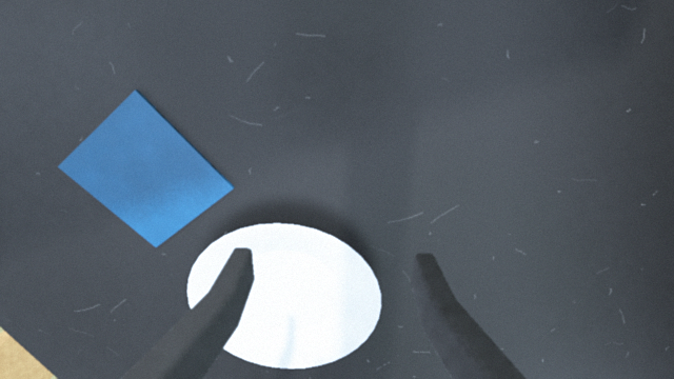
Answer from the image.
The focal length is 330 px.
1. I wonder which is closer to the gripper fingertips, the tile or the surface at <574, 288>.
If you compare the tile and the surface at <574, 288>, the one nearest the gripper jaws is the tile.
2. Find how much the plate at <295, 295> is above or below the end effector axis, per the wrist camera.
The gripper-frame vertical offset from the gripper line to the plate comes out to 15.3 cm down.
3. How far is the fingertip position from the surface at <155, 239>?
The surface at <155, 239> lies roughly 24.1 cm from the fingertips.
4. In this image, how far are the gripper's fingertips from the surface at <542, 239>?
From the fingertips, the distance to the surface at <542, 239> comes to 26.0 cm.
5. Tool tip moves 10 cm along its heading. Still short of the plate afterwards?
yep
